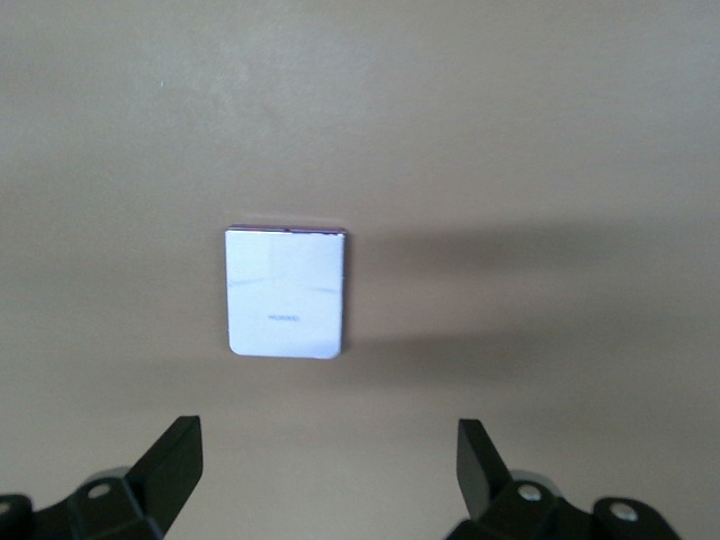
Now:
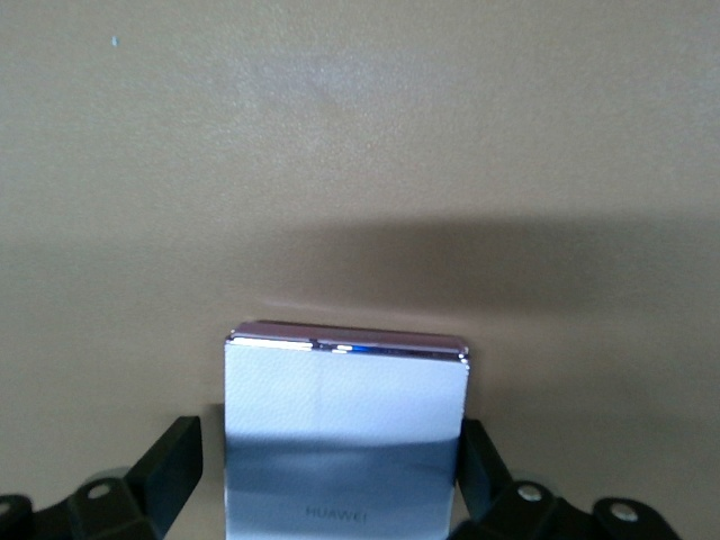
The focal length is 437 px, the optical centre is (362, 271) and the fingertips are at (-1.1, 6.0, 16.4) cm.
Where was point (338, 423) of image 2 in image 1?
[282, 270]
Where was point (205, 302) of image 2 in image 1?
[212, 216]
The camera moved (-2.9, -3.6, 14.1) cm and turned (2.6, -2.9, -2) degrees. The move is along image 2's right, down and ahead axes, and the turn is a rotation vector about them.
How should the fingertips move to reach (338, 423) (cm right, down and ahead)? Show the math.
In image 1: (282, 270)
Lens distortion: small
Without the rotation = (282, 270) rotated by (-2.6, 2.9, 2) degrees = (304, 287)
Shift in y = 287 - 423 = -136 px
Pixels from centre = 287 - 271 = 16 px
Depth = (focal length · move down - pixels from centre · move ahead) / shift = (437 · (-3.6) - 16 · 14.1) / (-136) = (-1573.2 - 225.6) / (-136) = -1798.8 / (-136) = 13.2 cm
Right of the camera = (x - centre x) · depth / focal length = (338 - 362) · 13.2 / 437 = -0.7 cm
Down from the camera = (y - centre y) · depth / focal length = (423 - 271) · 13.2 / 437 = 4.6 cm
Offset = (right, down, depth) - fingertips = (-0.7, 4.6, 13.2) - (-1.1, 6.0, 16.4) = (0.4, -1.4, -3.2) cm
If I closed now, would that point be between the fingertips? maybe
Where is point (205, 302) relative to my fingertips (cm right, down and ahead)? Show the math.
In image 1: (212, 216)
Lens distortion: small
Without the rotation = (212, 216) rotated by (-2.6, 2.9, 2) degrees = (239, 232)
Shift in y = 232 - 302 = -70 px
Pixels from centre = 232 - 271 = -39 px
Depth = (focal length · move down - pixels from centre · move ahead) / shift = (437 · (-3.6) - (-39) · 14.1) / (-70) = (-1573.2 - (-549.9)) / (-70) = -1023.3 / (-70) = 14.6 cm
Right of the camera = (x - centre x) · depth / focal length = (205 - 362) · 14.6 / 437 = -5.2 cm
Down from the camera = (y - centre y) · depth / focal length = (302 - 271) · 14.6 / 437 = 1.0 cm
Offset = (right, down, depth) - fingertips = (-5.2, 1.0, 14.6) - (-1.1, 6.0, 16.4) = (-4.1, -5.0, -1.8) cm
If I closed now, would that point be between the fingertips? no
